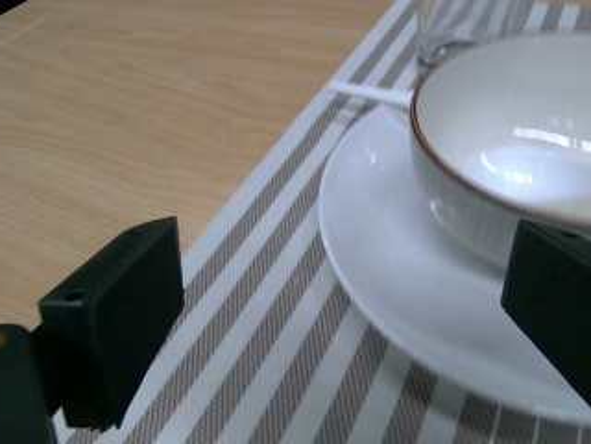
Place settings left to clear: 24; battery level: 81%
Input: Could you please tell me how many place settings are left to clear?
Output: 24 place settings
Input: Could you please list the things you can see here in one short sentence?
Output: I can see a bowl on a plate, a clear glass, a thin white object and a striped mat on a table, with black gripper fingers at the edges.
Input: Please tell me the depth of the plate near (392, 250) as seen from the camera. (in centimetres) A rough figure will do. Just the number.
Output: 20
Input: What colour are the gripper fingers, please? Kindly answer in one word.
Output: Black
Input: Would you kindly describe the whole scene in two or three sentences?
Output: A place setting is laid out on a striped mat on a wooden-looking table, with a bowl resting on a plate. Part of a clear glass and a thin, pale object can be seen behind them. Two black gripper fingers reach in from the left and right sides.
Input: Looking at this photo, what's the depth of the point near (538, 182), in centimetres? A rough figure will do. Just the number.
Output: 19
